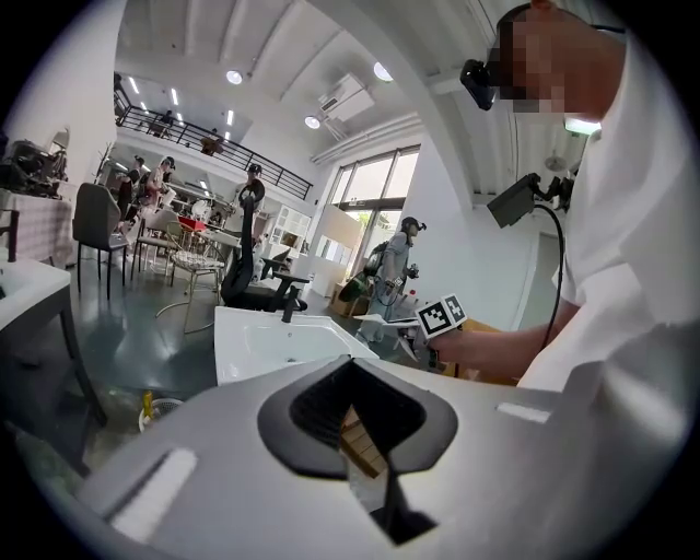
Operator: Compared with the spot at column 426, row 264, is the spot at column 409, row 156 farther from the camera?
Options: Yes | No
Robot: Yes
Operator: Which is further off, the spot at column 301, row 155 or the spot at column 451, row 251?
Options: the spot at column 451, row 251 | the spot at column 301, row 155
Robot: the spot at column 301, row 155
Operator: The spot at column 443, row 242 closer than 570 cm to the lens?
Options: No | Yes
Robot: Yes
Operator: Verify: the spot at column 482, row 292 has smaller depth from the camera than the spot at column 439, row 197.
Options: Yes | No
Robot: Yes
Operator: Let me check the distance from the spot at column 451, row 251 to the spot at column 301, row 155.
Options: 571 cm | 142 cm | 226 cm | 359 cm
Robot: 571 cm
